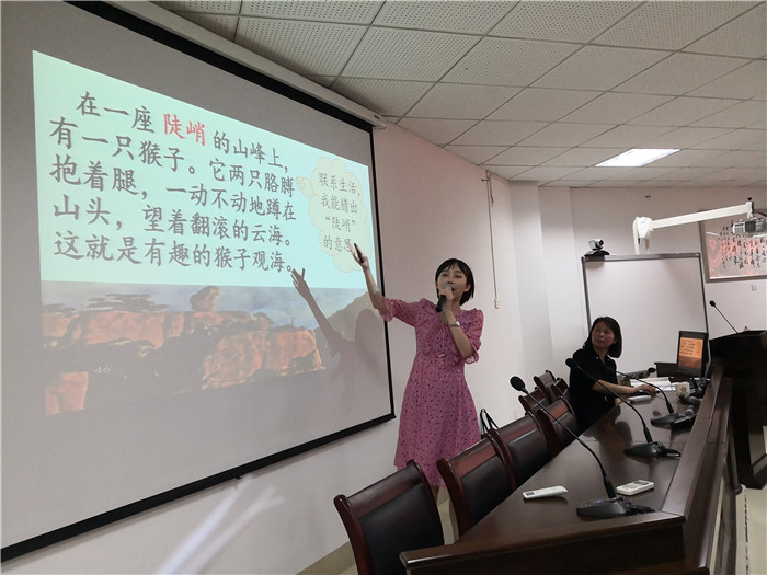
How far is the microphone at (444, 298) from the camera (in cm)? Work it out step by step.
Edges: (447, 284), (438, 313)
Actual span across the line of sight ≈ 13.9 cm
Span in the image = sqrt((447 - 438)^2 + (313 - 284)^2) = 30 px
Focal length ≈ 600 px
Depth = focal length * actual span / span in the image = 600 * 13.9 / 30 = 278.0 cm
